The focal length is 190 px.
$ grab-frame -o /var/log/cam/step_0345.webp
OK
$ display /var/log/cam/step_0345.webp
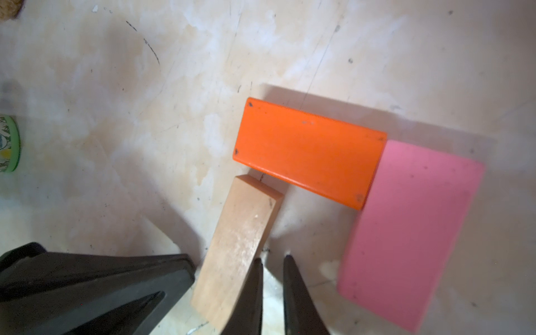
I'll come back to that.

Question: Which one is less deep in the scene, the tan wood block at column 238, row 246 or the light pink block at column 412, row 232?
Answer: The light pink block.

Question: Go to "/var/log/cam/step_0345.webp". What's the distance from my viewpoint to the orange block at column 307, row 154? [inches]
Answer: 3.0 inches.

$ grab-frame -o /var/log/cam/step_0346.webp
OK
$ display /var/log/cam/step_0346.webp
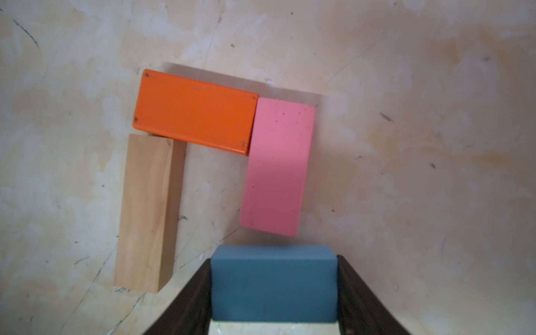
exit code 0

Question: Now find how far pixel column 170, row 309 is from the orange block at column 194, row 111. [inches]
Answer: 3.1 inches.

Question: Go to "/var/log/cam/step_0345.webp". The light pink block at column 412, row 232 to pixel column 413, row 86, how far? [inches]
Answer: 2.1 inches.

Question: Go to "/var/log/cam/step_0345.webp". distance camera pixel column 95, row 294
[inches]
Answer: 3.4 inches.

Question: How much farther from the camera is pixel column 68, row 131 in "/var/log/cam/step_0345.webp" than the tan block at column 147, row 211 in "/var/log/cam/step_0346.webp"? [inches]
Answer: 2.8 inches.

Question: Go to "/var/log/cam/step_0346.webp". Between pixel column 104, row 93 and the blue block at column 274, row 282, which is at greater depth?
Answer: Pixel column 104, row 93.

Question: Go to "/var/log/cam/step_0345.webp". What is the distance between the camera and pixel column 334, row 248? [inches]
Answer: 3.5 inches.

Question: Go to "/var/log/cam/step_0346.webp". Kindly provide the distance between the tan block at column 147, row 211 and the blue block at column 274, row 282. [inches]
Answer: 2.8 inches.

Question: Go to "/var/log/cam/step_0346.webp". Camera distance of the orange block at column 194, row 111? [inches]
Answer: 3.7 inches.

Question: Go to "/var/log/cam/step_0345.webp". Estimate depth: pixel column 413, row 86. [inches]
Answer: 3.0 inches.

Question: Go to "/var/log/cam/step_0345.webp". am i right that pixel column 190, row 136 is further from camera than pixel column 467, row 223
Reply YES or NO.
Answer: YES.

